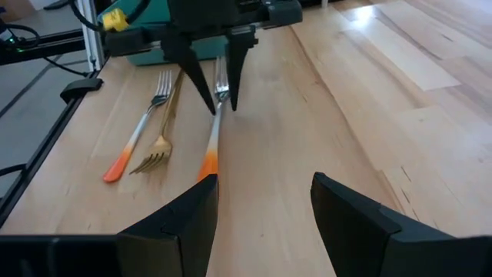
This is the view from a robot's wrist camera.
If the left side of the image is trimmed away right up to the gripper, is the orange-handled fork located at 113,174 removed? yes
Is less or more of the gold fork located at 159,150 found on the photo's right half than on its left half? less
